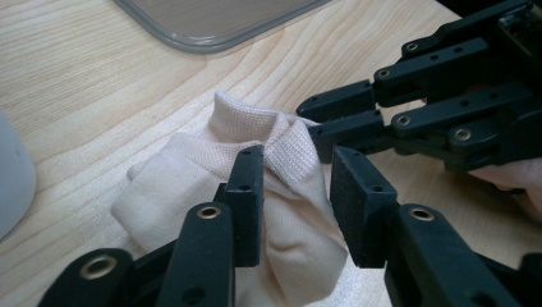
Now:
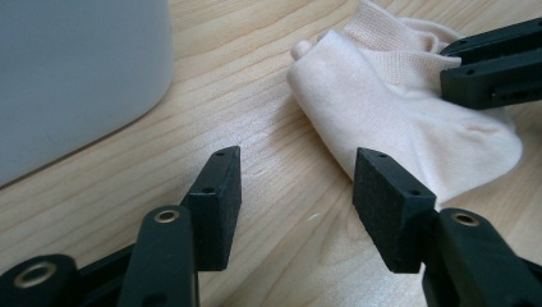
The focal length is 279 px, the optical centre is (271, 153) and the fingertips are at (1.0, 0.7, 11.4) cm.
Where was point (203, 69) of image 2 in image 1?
[80, 166]
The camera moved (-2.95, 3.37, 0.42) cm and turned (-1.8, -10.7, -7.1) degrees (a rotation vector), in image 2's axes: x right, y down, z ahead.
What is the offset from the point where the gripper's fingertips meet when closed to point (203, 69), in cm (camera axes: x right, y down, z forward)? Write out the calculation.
Match in image 1: (80, 166)
Lens distortion: small
Without the rotation = (80, 166) rotated by (1.8, 10.7, 7.1) degrees = (149, 138)
Disparity in y = 138 - 69 = 69 px
Pixels from centre = 138 - 153 = -15 px
Depth = (focal length · move down - pixels from centre · move ahead) / disparity = (279 · 3.37 - (-15) · 0.42) / 69 = (940.23 - (-6.3)) / 69 = 946.53 / 69 = 13.7 cm
Right of the camera = (x - centre x) · depth / focal length = (203 - 271) · 13.7 / 279 = -3.3 cm
Down from the camera = (y - centre y) · depth / focal length = (69 - 153) · 13.7 / 279 = -4.1 cm
Offset = (right, down, depth) - fingertips = (-3.3, -4.1, 13.7) - (1.0, 0.7, 11.4) = (-4.3, -4.8, 2.3) cm
Would the fingertips close on that exact spot? no
